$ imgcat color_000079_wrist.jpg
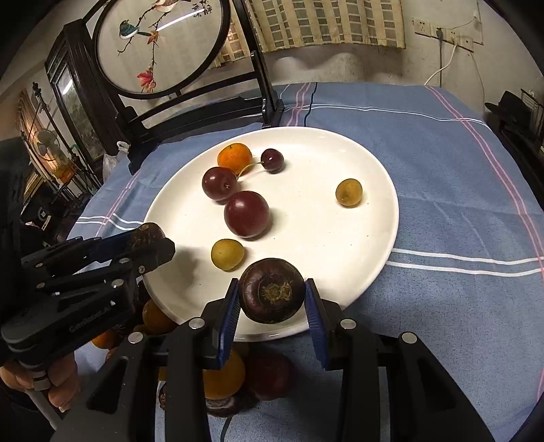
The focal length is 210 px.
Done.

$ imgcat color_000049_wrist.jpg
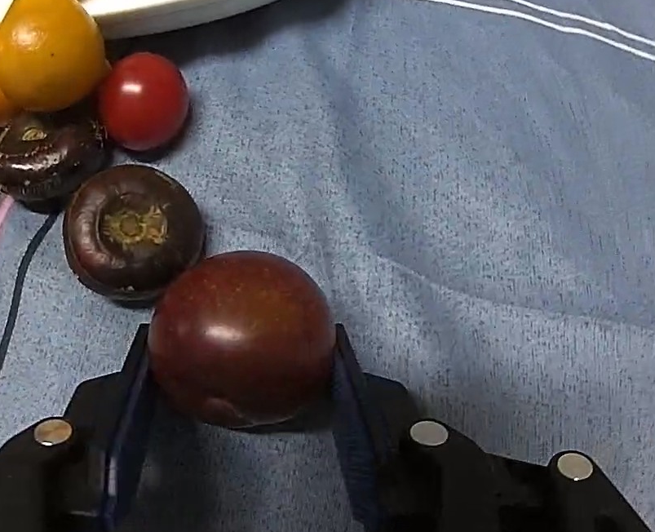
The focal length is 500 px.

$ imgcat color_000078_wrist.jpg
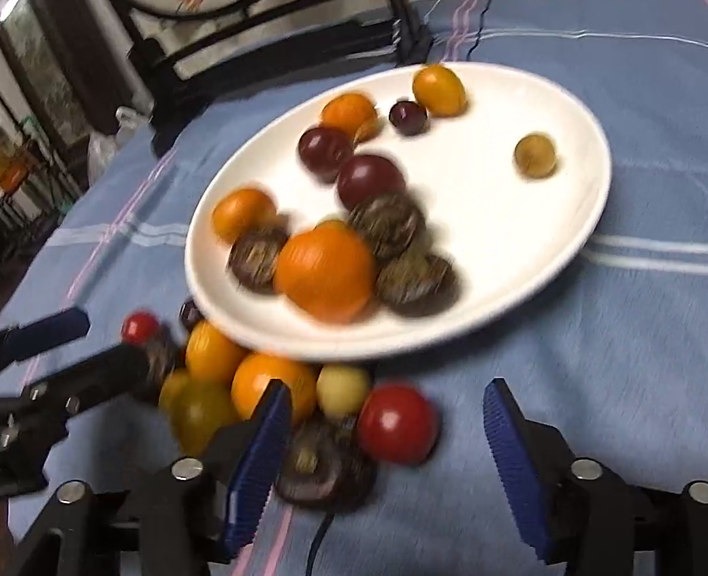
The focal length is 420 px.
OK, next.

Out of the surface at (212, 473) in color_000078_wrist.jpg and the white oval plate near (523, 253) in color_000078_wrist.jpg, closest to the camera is the surface at (212, 473) in color_000078_wrist.jpg.
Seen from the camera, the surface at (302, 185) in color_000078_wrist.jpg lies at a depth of 29 centimetres.
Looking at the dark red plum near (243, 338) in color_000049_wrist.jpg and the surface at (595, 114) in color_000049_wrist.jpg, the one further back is the surface at (595, 114) in color_000049_wrist.jpg.
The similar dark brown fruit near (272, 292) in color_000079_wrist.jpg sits 11 centimetres from the camera.
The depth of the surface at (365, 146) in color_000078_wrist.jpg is 30 centimetres.
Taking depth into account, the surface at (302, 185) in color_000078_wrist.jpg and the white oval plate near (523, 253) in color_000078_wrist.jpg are 17 centimetres apart.
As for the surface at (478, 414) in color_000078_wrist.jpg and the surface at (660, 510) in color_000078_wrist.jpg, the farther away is the surface at (478, 414) in color_000078_wrist.jpg.
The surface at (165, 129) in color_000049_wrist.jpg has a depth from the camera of 15 centimetres.
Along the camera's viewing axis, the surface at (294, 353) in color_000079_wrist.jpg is 13 centimetres out.
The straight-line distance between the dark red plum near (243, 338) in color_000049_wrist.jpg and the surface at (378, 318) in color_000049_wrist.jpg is 5 centimetres.
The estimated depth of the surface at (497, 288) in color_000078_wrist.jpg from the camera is 18 centimetres.
